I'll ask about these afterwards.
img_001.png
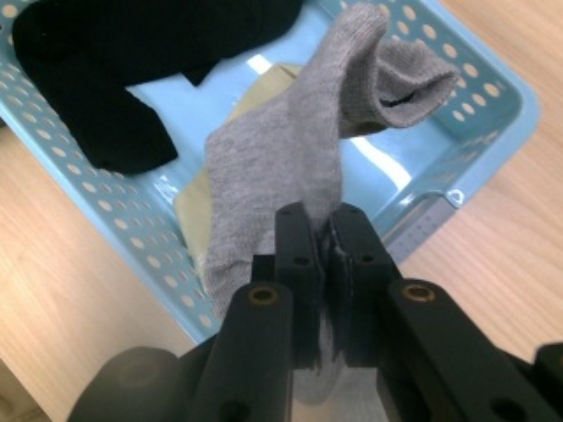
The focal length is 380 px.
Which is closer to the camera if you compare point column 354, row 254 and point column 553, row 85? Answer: Point column 354, row 254
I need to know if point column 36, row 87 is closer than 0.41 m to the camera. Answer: Yes
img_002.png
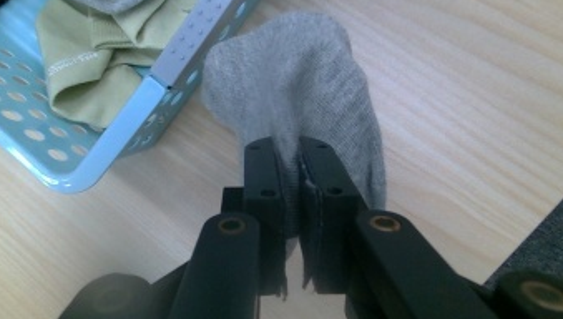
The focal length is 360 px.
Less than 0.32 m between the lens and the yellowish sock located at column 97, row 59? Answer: Yes
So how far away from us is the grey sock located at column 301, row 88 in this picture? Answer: 0.129 m
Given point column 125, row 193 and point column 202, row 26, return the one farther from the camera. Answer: Point column 125, row 193
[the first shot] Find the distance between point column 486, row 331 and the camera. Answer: 0.263 m
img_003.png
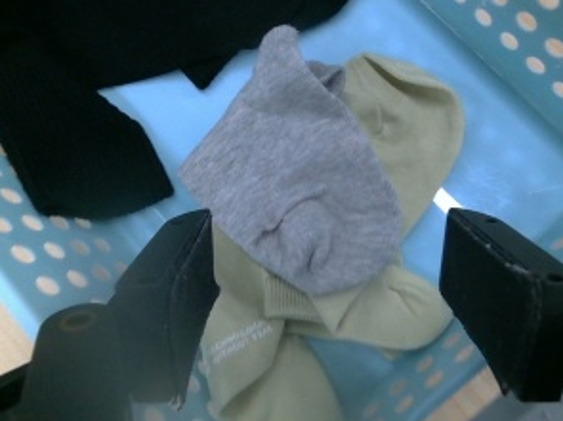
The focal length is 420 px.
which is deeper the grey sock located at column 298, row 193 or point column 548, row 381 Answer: The grey sock located at column 298, row 193
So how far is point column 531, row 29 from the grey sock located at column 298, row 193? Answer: 0.112 m
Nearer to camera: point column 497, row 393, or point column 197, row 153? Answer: Point column 497, row 393
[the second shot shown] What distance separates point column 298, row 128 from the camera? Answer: 0.129 m
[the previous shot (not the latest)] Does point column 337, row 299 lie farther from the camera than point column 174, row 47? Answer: Yes
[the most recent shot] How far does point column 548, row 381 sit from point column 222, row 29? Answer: 0.196 m
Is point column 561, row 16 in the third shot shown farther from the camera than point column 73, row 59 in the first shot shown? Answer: No
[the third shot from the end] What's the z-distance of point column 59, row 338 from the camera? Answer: 0.306 m
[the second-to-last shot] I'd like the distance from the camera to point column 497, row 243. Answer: 0.215 m
